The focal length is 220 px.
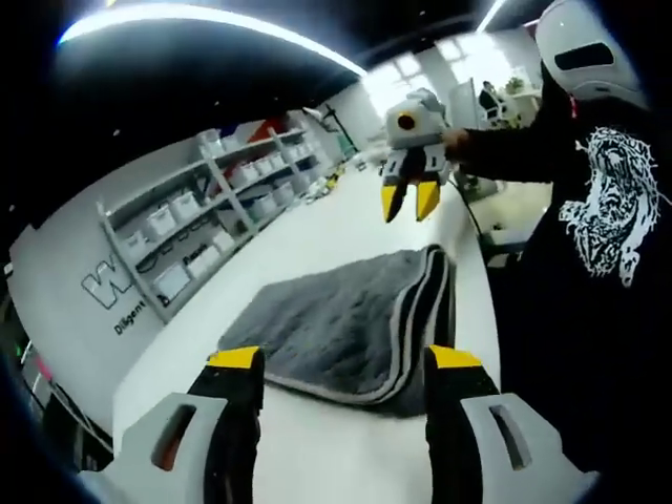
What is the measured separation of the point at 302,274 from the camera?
41.9cm

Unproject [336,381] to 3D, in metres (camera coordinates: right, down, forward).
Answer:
(-0.003, 0.095, 0.142)

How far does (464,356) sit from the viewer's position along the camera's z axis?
8.6cm

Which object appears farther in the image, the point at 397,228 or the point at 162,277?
the point at 162,277

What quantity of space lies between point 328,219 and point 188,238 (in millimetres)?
2632

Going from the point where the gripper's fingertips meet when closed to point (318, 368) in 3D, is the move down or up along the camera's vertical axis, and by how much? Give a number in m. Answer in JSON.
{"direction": "down", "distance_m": 0.040}

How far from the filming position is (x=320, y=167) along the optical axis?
4.646 metres

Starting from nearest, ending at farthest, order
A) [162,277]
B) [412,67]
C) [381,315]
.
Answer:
[381,315] < [162,277] < [412,67]

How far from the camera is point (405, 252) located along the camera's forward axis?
24.2cm

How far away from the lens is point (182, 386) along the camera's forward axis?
0.898 ft

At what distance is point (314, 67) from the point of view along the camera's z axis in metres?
3.208

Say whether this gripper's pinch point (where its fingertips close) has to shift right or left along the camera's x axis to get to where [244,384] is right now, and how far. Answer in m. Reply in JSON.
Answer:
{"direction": "left", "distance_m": 0.035}

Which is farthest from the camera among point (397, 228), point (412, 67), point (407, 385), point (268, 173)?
point (412, 67)

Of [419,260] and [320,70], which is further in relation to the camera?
[320,70]

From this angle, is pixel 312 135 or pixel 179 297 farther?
pixel 312 135

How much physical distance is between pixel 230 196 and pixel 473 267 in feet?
8.940

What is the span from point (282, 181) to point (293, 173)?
25.2 centimetres

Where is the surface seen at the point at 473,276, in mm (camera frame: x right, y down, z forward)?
(130, 25, 190)

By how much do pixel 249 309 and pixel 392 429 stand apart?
0.325 m

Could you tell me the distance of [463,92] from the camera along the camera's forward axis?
0.787 meters

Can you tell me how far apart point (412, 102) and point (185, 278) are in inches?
100.64

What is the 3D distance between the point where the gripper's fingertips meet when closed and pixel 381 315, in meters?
0.052

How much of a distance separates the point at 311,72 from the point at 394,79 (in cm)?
215.0

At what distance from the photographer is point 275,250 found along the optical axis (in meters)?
0.707

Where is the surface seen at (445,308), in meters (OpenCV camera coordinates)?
(0.092, 0.049, 0.174)

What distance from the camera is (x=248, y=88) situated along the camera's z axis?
104.87 inches

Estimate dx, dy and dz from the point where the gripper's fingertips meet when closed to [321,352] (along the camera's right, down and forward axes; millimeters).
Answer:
(-12, 31, 43)
